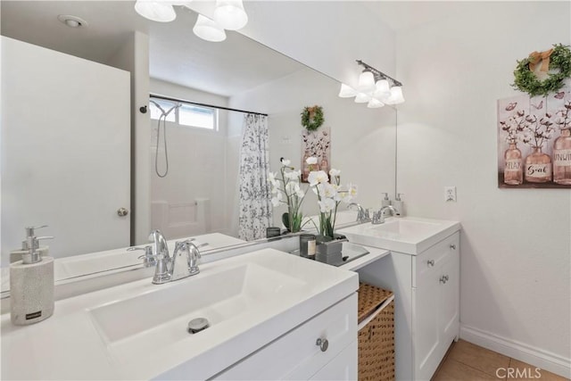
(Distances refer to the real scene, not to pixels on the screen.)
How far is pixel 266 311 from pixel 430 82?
221cm

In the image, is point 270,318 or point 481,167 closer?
point 270,318

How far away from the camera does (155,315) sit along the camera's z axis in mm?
827

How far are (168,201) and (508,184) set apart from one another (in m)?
2.08

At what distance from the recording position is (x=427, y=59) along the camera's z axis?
84.4 inches

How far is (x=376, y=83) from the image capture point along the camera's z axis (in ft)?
6.86

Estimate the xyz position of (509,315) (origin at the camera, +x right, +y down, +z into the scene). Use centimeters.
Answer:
(152, 84, 181)

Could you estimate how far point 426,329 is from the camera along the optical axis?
1.44m

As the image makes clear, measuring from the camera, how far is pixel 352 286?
0.93 metres

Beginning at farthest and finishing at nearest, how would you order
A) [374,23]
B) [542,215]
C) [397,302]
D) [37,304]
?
[374,23] → [542,215] → [397,302] → [37,304]

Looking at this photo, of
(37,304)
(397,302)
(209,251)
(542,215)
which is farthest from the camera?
(542,215)

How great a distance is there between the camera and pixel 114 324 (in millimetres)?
750

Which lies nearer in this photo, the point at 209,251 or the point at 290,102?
the point at 209,251

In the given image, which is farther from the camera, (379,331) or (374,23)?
(374,23)

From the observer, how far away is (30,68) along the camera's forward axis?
0.75m

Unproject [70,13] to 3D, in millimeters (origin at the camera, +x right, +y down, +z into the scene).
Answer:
(-662, -545, 824)

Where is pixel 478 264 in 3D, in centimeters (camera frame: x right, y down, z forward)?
(139, 53, 192)

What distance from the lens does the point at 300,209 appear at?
151 centimetres

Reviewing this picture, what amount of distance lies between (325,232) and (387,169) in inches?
44.3

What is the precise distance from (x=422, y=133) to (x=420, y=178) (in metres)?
0.37

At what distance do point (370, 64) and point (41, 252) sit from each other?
87.5 inches

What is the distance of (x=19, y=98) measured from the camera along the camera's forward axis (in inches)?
28.4

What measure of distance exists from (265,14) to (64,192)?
120 cm
